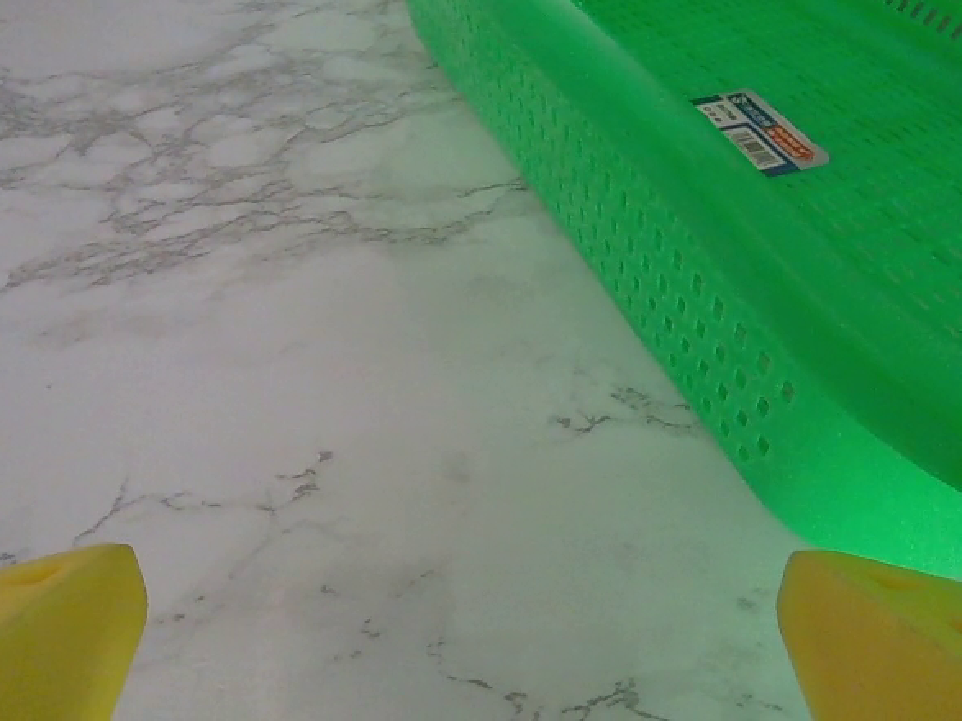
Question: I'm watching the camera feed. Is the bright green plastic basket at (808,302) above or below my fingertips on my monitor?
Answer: above

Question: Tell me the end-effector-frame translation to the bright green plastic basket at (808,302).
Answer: right: 4.4 centimeters, up: 4.1 centimeters, forward: 0.6 centimeters

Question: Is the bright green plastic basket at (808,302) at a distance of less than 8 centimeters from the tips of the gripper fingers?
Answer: yep

